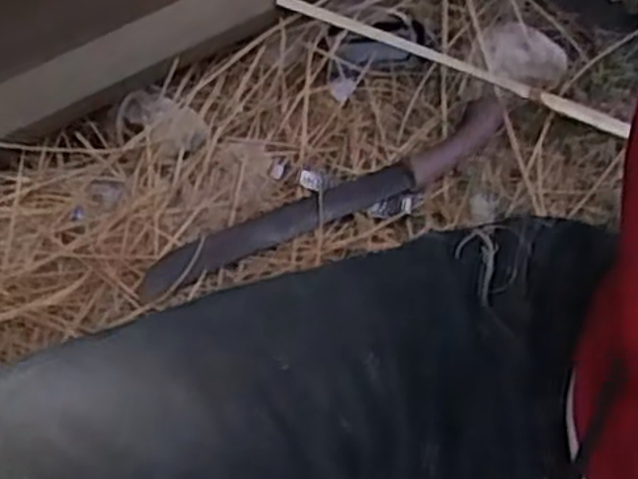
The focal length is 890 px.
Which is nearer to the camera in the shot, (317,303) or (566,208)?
(317,303)

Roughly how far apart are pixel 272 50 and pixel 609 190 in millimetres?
376

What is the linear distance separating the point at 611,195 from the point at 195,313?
1.661ft

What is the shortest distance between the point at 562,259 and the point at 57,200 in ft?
1.625

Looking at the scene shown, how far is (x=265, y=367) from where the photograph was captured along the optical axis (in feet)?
1.766

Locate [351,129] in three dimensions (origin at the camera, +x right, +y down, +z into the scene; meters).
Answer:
(0.033, -0.113, 0.921)

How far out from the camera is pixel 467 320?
20.71 inches

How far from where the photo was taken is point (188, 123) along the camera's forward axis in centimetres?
91.1

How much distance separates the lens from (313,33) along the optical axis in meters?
0.936

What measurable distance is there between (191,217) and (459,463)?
1.475 ft

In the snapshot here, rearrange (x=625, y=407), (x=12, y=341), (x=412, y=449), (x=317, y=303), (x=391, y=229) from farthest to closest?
(x=391, y=229), (x=12, y=341), (x=317, y=303), (x=412, y=449), (x=625, y=407)

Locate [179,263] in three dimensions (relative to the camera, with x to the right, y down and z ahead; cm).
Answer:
(-13.3, 2.3, 84.0)

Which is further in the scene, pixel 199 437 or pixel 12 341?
pixel 12 341

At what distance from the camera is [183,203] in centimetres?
86.9

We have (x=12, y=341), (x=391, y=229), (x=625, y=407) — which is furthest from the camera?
(x=391, y=229)

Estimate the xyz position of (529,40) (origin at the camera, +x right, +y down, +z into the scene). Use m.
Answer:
(0.222, -0.211, 0.962)

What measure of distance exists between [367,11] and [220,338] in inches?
19.27

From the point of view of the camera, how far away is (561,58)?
96.8cm

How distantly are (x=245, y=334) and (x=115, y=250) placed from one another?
1.042 feet

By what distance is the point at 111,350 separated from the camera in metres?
0.575

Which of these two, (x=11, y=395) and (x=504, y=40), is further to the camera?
(x=504, y=40)

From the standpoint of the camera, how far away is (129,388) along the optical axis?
549mm

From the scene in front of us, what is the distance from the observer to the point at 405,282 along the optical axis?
0.558m
